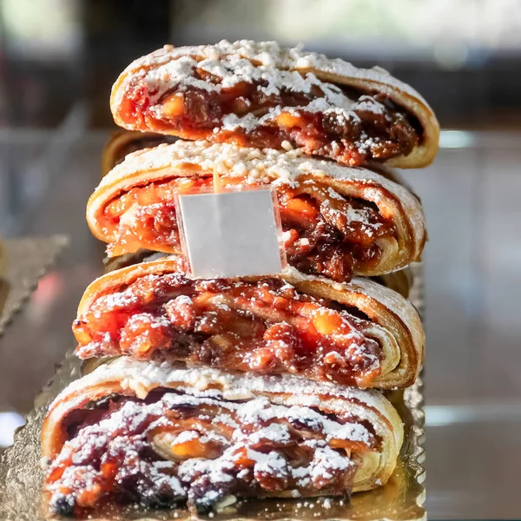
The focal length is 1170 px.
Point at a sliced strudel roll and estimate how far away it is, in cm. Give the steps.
Location: (211, 439)
Endpoints: (42, 439), (401, 437)
Size in pixels = sqrt((401 - 42)**2 + (439 - 437)**2) = 359 px
Actual size ~ 13.0 cm
Depth = focal length * actual size / size in pixels = 1170 * 13.0 / 359 = 42.4 cm
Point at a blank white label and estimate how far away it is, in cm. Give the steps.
Location: (230, 234)
Endpoints: (181, 218), (280, 249)
Size in pixels = sqrt((280 - 181)**2 + (249 - 218)**2) = 104 px
Actual size ~ 3.7 cm
Depth = focal length * actual size / size in pixels = 1170 * 3.7 / 104 = 41.6 cm
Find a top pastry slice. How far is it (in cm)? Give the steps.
Location: (277, 102)
Endpoints: (115, 82), (438, 128)
Size in pixels = sqrt((438 - 115)**2 + (128 - 82)**2) = 326 px
Actual size ~ 12.2 cm
Depth = focal length * actual size / size in pixels = 1170 * 12.2 / 326 = 43.8 cm
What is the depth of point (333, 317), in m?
0.420
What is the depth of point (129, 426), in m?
0.425
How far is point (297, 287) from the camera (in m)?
0.428
